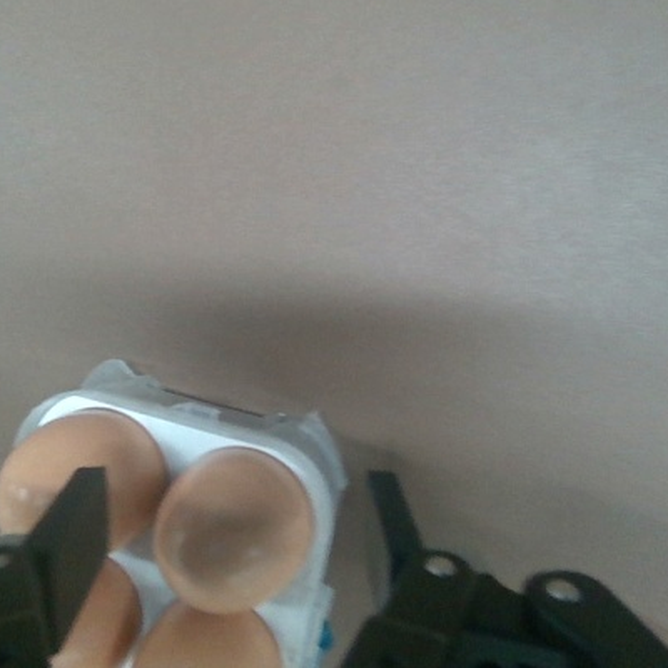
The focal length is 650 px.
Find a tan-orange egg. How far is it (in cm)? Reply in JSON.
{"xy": [232, 535], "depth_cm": 16.6}
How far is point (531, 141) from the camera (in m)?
0.20
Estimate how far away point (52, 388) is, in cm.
23.7
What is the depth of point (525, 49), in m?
0.20
